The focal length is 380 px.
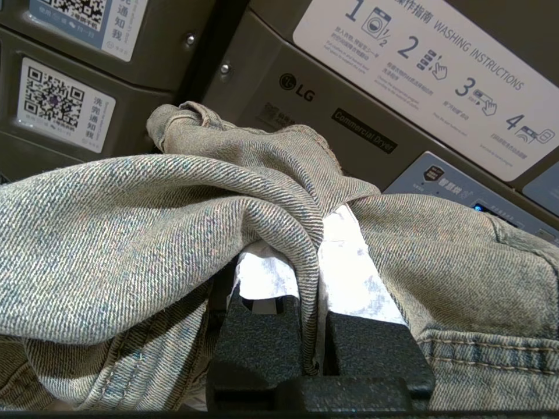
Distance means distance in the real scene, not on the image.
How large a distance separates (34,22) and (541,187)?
559mm

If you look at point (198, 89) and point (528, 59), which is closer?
point (528, 59)

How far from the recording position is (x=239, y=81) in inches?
15.44

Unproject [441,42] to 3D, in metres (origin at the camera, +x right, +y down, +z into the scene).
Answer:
(0.142, -0.147, 0.336)

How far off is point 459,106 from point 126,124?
36.9cm

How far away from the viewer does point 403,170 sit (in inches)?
16.80

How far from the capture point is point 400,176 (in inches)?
17.00

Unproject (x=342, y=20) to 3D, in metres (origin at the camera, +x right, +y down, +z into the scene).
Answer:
(0.056, -0.167, 0.335)

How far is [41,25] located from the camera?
1.198 feet

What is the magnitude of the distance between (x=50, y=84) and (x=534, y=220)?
0.581 m

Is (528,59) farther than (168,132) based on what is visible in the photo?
Yes

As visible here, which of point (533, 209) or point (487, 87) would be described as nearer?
point (487, 87)

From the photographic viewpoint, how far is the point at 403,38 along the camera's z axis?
33.8 cm

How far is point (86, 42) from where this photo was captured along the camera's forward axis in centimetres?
37.9

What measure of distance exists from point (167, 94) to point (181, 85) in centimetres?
1.9

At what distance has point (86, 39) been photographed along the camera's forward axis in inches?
14.84

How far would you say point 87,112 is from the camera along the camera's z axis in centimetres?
43.6
